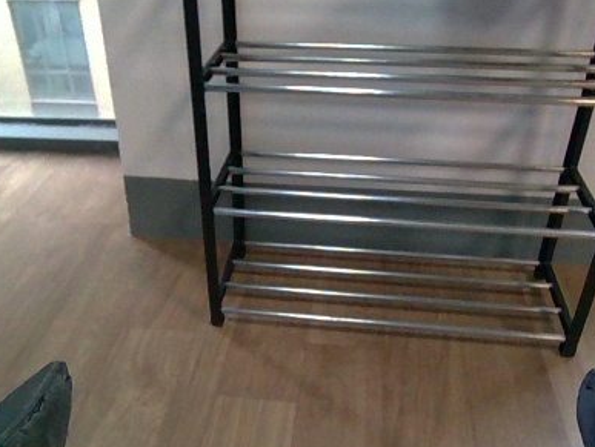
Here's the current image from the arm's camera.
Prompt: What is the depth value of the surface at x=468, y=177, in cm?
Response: Close to 97 cm.

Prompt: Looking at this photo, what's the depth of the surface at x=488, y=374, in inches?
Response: Its depth is about 32 in.

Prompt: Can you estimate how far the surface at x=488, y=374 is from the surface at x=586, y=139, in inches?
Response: The distance is about 16 in.

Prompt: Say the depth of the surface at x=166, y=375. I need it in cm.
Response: About 80 cm from the camera.

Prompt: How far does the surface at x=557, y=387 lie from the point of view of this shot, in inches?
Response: The camera is 31 in from the surface at x=557, y=387.

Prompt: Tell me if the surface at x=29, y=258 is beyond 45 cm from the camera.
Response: Yep

